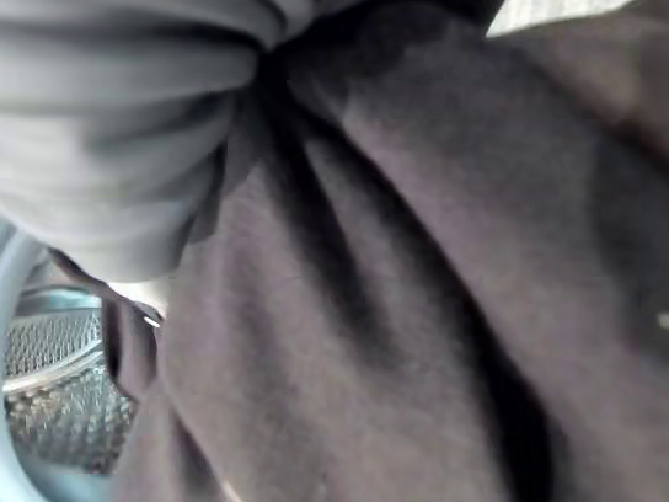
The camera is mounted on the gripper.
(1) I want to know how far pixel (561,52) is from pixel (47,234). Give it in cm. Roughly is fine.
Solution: approximately 9 centimeters
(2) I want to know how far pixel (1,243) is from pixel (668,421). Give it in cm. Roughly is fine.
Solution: approximately 26 centimeters
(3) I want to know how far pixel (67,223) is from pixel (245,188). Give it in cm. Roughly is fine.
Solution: approximately 3 centimeters
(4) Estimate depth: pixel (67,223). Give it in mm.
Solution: approximately 65 millimeters
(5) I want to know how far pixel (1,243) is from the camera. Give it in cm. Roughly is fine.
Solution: approximately 20 centimeters
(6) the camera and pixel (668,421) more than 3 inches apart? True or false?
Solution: false
